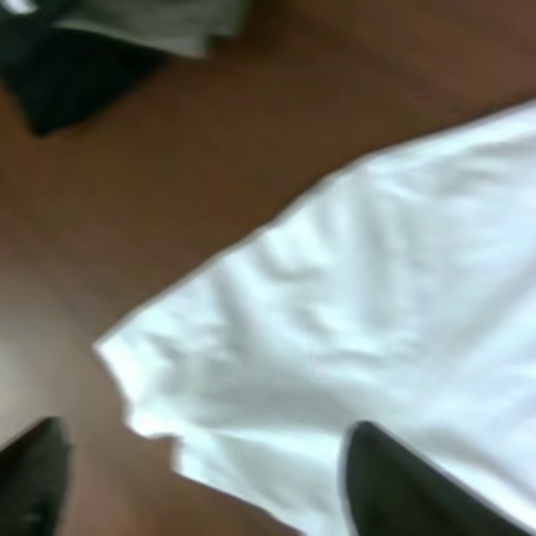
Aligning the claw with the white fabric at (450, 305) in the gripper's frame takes 13.4 cm to the right and 5.9 cm down.
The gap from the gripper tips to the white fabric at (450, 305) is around 21.8 cm.
